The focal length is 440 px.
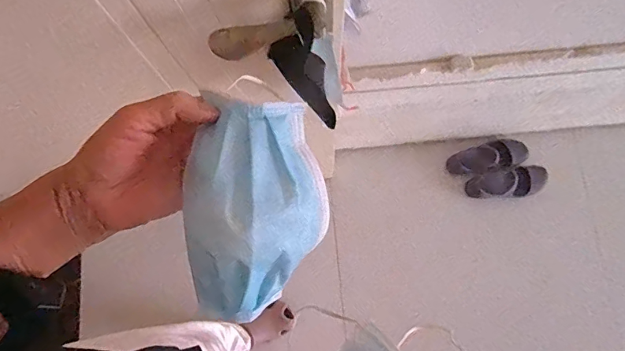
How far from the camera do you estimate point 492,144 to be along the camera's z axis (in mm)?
1322

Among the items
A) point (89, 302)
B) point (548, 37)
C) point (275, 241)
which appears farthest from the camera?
point (89, 302)

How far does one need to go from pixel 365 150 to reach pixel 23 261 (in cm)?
118.0

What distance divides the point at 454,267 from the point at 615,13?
772 millimetres

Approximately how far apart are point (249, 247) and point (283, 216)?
3.0 centimetres

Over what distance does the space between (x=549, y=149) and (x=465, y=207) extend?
0.31 m

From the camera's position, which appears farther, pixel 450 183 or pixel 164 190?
pixel 450 183

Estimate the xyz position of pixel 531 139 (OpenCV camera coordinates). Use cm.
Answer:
(66.2, -10.7, 133.4)

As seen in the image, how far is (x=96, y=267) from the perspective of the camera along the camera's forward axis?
1.23 metres

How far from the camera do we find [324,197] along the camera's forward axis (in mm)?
319

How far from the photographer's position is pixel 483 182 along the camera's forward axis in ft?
4.31

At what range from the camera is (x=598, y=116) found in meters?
1.30

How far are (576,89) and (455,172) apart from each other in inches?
15.16

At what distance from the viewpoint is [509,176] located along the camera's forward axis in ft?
4.28

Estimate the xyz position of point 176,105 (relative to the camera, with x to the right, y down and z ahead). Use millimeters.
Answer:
(-90, -46, 291)

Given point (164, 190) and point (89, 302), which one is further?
point (89, 302)

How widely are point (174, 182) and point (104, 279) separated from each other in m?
1.07

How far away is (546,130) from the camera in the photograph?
1.36 m

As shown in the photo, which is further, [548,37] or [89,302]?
[89,302]

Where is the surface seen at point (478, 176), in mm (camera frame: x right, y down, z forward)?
(496, 4, 1319)

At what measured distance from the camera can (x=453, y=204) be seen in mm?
1381

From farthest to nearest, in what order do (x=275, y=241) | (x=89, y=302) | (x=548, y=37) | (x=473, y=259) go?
(x=473, y=259), (x=89, y=302), (x=548, y=37), (x=275, y=241)

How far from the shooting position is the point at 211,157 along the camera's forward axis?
11.36 inches
